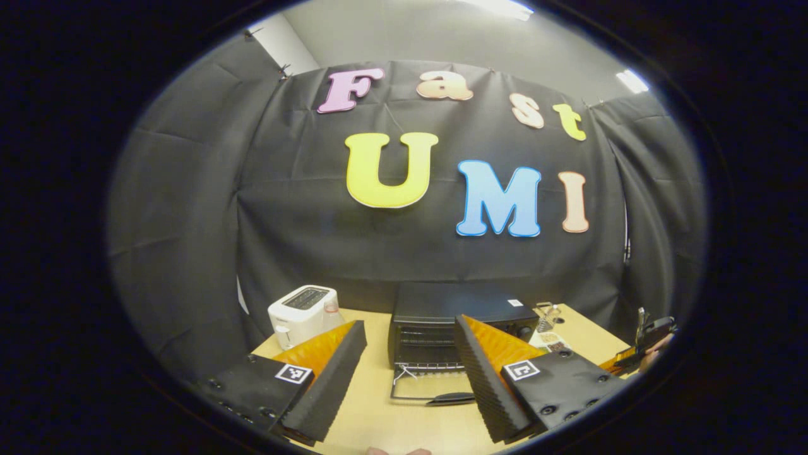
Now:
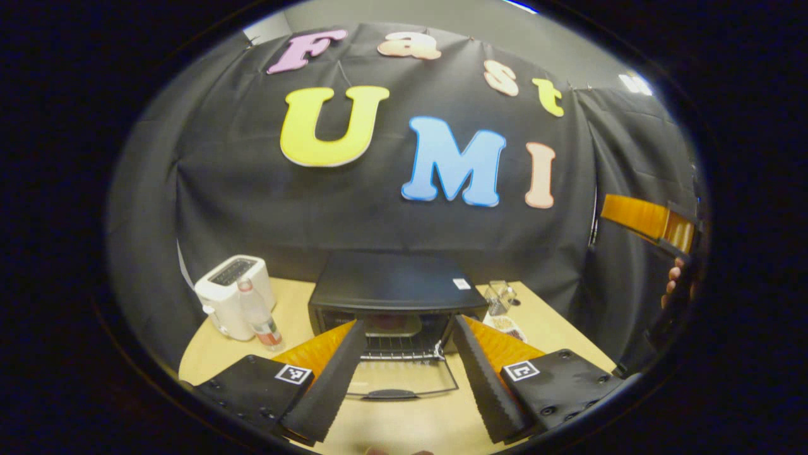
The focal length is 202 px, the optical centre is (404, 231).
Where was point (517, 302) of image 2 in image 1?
[562, 320]
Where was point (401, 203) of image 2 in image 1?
[456, 239]
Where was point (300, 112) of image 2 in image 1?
[361, 157]
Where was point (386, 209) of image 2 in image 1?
[443, 245]
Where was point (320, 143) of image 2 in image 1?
[384, 187]
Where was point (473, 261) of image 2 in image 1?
[522, 287]
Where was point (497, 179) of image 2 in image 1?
[536, 211]
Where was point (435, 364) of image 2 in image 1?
hidden
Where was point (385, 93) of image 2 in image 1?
[434, 140]
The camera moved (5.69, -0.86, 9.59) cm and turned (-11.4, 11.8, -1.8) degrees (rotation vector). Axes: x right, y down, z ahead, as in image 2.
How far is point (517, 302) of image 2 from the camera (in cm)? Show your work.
Match in image 1: (562, 320)
Lens distortion: too large to triangulate
Depth by eye ≈ 64.3 cm
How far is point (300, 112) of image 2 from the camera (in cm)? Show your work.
Match in image 1: (361, 157)
Lens distortion: too large to triangulate
Depth by eye ≈ 49.4 cm
